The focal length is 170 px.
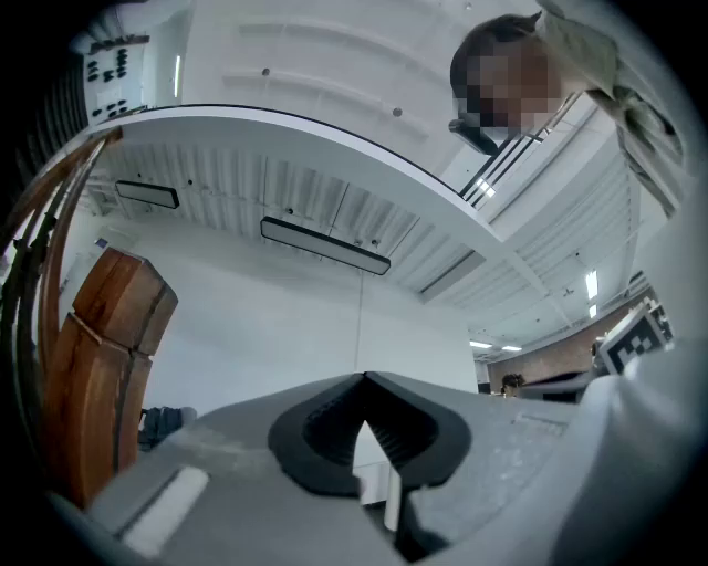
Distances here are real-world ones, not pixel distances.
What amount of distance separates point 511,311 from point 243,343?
4.421 metres

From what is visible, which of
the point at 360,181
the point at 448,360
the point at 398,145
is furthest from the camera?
the point at 398,145

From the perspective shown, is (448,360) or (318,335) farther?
(448,360)

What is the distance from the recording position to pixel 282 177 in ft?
3.950

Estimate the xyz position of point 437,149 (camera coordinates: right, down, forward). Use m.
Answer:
(1.519, -2.660, 2.513)

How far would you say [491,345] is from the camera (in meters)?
3.453

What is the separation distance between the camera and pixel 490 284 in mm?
2141

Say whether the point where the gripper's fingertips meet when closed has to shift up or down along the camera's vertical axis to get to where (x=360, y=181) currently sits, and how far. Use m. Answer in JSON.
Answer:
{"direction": "up", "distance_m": 0.772}

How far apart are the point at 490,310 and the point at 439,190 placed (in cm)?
282.6

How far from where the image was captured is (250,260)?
5.366 ft

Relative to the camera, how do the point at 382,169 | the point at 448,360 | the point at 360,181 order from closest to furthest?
1. the point at 382,169
2. the point at 360,181
3. the point at 448,360

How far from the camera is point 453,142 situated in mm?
2301

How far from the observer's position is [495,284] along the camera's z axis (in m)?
2.129

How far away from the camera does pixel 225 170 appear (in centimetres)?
110.1

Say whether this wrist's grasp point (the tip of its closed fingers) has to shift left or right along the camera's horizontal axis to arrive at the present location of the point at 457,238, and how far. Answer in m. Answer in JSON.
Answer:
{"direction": "right", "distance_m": 0.859}

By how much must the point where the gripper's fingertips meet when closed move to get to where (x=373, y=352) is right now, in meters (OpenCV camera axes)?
(0.143, 0.629, 1.562)

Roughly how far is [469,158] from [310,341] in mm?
4166

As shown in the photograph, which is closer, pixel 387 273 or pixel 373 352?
pixel 373 352

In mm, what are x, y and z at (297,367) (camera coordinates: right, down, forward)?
(-532, 696, 1308)

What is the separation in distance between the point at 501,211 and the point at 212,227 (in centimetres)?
322.6

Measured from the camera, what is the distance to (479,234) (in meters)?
1.244

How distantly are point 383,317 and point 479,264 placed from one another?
124.0cm

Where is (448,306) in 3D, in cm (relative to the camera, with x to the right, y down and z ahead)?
(151.0, 33.5, 260.7)

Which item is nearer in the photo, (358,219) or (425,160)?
(358,219)

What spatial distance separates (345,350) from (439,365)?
127.7 cm

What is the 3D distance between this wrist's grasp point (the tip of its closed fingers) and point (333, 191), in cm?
150.3

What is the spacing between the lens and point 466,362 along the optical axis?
2.139 metres
